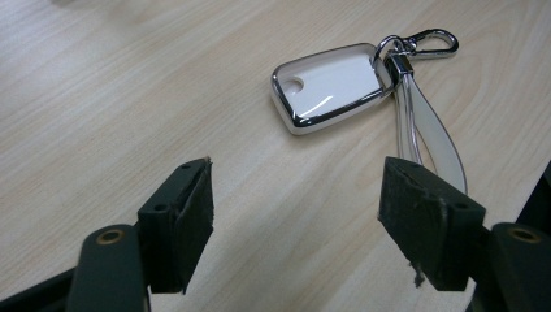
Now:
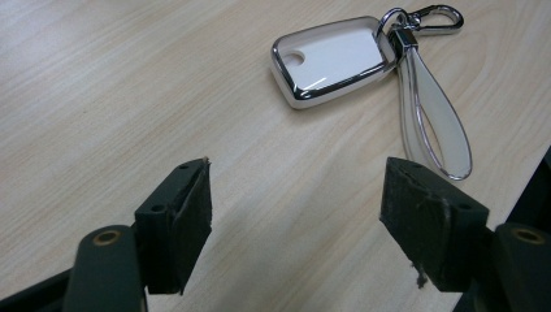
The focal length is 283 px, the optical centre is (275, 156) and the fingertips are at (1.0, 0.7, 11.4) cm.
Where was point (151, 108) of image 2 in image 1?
[156, 135]
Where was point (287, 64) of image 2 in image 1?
[287, 90]
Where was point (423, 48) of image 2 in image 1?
[420, 71]
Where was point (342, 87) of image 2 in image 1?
[340, 114]
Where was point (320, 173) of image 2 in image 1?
[319, 198]
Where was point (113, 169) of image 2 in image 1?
[120, 196]
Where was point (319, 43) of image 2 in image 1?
[318, 69]
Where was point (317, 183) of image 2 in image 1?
[317, 209]
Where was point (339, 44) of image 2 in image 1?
[337, 71]
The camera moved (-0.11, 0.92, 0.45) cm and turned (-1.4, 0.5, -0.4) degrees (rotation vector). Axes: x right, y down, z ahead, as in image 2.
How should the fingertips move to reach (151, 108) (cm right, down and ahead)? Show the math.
Match in image 1: (156, 135)
Lens distortion: small
With the camera's turn undone = (156, 135) rotated by (1.4, -0.5, 0.4) degrees = (153, 127)
Parallax in y = 127 - 108 = 19 px
Pixels from centre = 127 - 156 = -29 px
Depth = (focal length * move down - pixels from centre * move ahead) / parallax = (283 * 0.92 - (-29) * 0.45) / 19 = (260.36 - (-13.05)) / 19 = 273.41 / 19 = 14.4 cm
Right of the camera = (x - centre x) * depth / focal length = (151 - 275) * 14.4 / 283 = -6.3 cm
Down from the camera = (y - centre y) * depth / focal length = (108 - 156) * 14.4 / 283 = -2.4 cm
From the fingertips = (right, down, depth) - fingertips = (-6.3, -2.4, 14.4) - (1.0, 0.7, 11.4) = (-7.3, -3.1, 3.0) cm
Between the fingers? no
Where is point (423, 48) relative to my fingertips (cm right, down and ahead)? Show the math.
Match in image 1: (420, 71)
Lens distortion: small
With the camera's turn undone = (420, 71) rotated by (1.4, -0.5, 0.4) degrees = (419, 65)
Parallax in y = 65 - 48 = 17 px
Pixels from centre = 65 - 156 = -91 px
Depth = (focal length * move down - pixels from centre * move ahead) / parallax = (283 * 0.92 - (-91) * 0.45) / 17 = (260.36 - (-40.95)) / 17 = 301.31 / 17 = 17.7 cm
Right of the camera ~ 9.4 cm
Down from the camera ~ -6.8 cm
From the fingertips = (right, down, depth) - fingertips = (9.4, -6.8, 17.7) - (1.0, 0.7, 11.4) = (8.4, -7.5, 6.3) cm
Between the fingers? no
